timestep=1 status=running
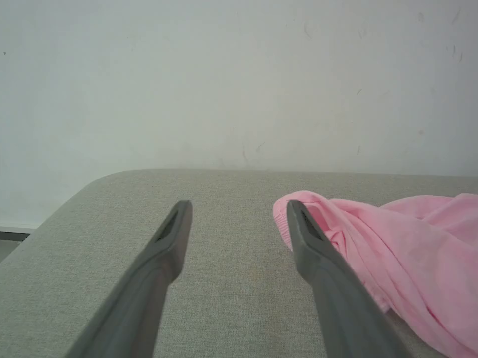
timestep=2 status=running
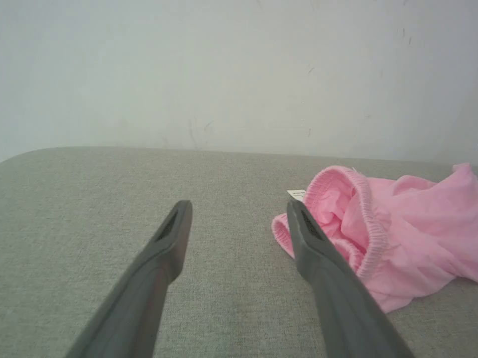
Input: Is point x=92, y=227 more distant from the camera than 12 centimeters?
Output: Yes.
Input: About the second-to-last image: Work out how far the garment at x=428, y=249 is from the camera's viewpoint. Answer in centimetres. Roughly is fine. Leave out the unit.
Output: 20
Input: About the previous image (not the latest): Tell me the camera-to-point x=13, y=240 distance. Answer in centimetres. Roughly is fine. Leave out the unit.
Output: 90
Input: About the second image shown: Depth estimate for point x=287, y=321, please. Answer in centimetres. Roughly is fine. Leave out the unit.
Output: 18
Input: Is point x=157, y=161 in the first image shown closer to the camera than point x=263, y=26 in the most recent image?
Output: No.
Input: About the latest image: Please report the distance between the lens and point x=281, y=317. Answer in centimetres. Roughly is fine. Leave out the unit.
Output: 18
